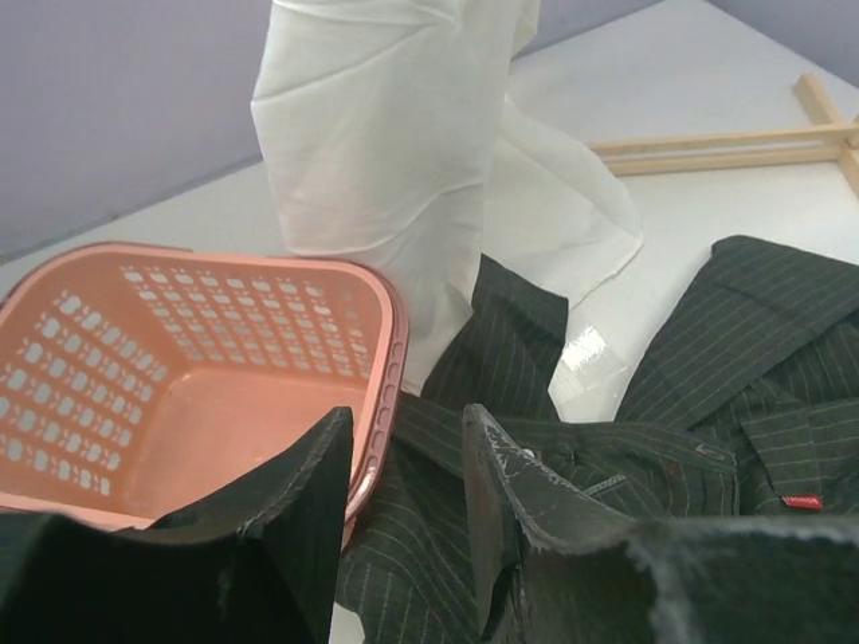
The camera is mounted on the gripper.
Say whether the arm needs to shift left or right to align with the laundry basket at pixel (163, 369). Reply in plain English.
Left, judging by the image.
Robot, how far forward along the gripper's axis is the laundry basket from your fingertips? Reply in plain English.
Around 0.230 meters to go.
